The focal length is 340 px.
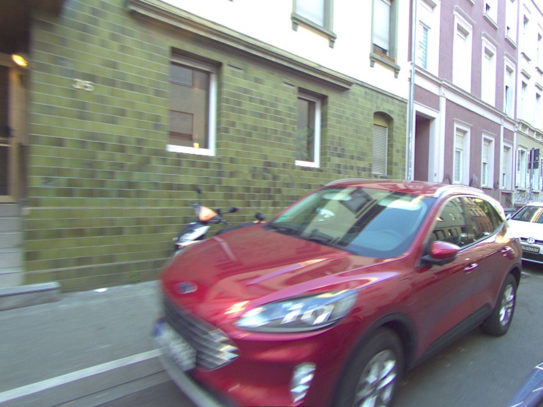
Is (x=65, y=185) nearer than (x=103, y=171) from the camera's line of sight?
Yes

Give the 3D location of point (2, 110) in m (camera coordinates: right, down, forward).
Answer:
(-3.94, -1.32, 4.98)

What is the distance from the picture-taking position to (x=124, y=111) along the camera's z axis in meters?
4.80

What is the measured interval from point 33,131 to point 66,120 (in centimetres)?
38

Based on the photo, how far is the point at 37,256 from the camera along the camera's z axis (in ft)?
13.8

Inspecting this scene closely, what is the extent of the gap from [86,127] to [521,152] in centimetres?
1902

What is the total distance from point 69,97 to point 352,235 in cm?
398

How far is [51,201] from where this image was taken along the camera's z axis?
4.28 metres

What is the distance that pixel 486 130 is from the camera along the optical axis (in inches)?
531

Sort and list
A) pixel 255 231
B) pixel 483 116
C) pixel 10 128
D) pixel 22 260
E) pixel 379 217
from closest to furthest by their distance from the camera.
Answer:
pixel 255 231
pixel 379 217
pixel 22 260
pixel 10 128
pixel 483 116

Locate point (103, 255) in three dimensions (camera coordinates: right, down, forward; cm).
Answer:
(-230, 68, 466)

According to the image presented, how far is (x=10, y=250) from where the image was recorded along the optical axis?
4346mm

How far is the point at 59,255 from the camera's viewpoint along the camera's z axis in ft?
14.2

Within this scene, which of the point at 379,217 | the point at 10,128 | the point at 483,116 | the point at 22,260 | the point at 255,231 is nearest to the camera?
the point at 255,231

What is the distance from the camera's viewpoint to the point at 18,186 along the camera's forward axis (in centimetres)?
453

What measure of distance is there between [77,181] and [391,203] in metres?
3.92

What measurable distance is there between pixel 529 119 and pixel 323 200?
742 inches

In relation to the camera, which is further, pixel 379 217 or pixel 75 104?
pixel 75 104

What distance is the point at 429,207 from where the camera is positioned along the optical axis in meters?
2.68

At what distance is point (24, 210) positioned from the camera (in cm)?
413

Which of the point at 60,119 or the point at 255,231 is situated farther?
the point at 60,119

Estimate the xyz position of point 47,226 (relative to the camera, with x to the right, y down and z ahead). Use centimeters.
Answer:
(-279, 27, 425)

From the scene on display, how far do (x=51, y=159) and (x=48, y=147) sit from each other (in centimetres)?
15
